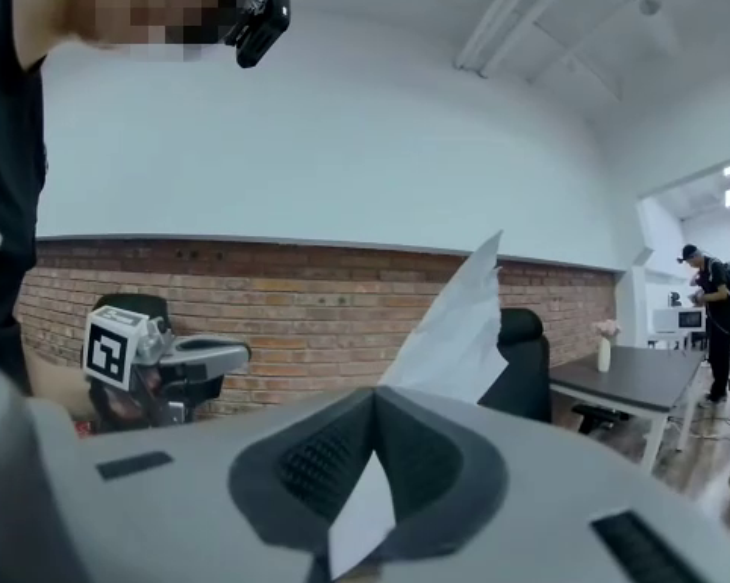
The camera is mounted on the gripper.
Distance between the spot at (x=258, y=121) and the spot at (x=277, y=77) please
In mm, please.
Close to 322 mm.
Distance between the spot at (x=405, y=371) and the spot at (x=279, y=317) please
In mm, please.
Close to 888 mm.
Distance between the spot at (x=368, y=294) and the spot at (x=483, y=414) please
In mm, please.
Close to 945 mm.
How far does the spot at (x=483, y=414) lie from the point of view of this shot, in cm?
That's 7.2 cm.
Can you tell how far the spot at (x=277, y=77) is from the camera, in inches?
That's 32.7 in.
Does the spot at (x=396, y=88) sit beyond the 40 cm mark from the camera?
yes
